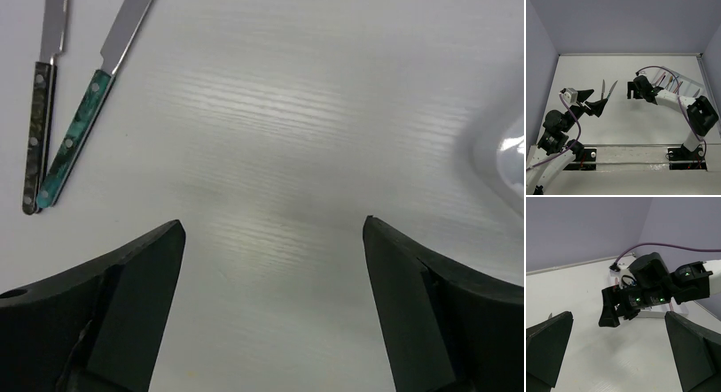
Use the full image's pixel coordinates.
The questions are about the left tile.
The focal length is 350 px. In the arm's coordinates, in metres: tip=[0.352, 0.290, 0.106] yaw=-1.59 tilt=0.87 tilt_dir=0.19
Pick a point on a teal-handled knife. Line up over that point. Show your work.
Teal-handled knife: pixel (87, 110)
Spot straight below the gripper: (306, 209)
Gap right in the picture ≈ -0.153 m
Gap up in the picture ≈ 0.068 m
Picture right, in the arm's axes = (cos(yaw), sin(yaw)) = (cos(-1.59), sin(-1.59)) = (-0.019, -1.000)
Picture up, in the arm's axes = (-sin(yaw), cos(yaw)) = (1.000, -0.019)
Move = gap right × picture right + gap up × picture up = -0.153 × (-0.019, -1.000) + 0.068 × (1.000, -0.019) = (0.071, 0.152) m
Target = tip + move = (0.352, 0.290) + (0.071, 0.152) = (0.423, 0.442) m
Distance to move = √(0.071² + 0.152²) = 0.168 m
Lined up before moving (within 0.02 m)? 0.168 ≥ 0.02, so no
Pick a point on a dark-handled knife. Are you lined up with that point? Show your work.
Dark-handled knife: pixel (43, 91)
Spot straight below the gripper: (306, 209)
Gap right in the picture ≈ -0.189 m
Gap up in the picture ≈ 0.083 m
Picture right, in the arm's axes = (cos(yaw), sin(yaw)) = (cos(-1.59), sin(-1.59)) = (-0.019, -1.000)
Picture up, in the arm's axes = (-sin(yaw), cos(yaw)) = (1.000, -0.019)
Move = gap right × picture right + gap up × picture up = -0.189 × (-0.019, -1.000) + 0.083 × (1.000, -0.019) = (0.087, 0.187) m
Target = tip + move = (0.352, 0.290) + (0.087, 0.187) = (0.439, 0.477) m
Distance to move = √(0.087² + 0.187²) = 0.206 m
Lined up (within 0.02 m)? 0.206 ≥ 0.02, so no
